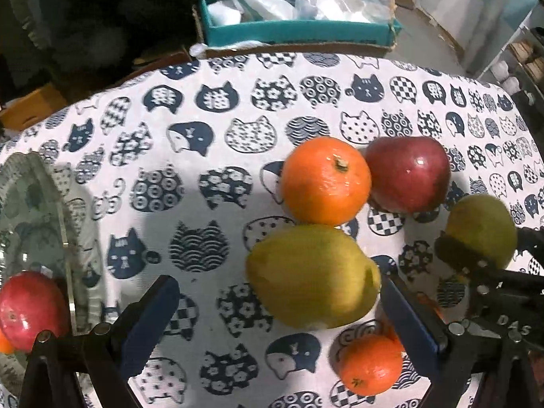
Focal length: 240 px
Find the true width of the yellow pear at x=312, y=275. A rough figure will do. 6 cm.
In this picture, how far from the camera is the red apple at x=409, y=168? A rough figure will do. 15 cm.
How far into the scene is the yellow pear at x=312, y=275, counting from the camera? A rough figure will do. 12 cm.
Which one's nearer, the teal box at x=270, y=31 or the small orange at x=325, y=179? The small orange.
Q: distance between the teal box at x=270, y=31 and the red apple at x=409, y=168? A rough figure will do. 29 cm.
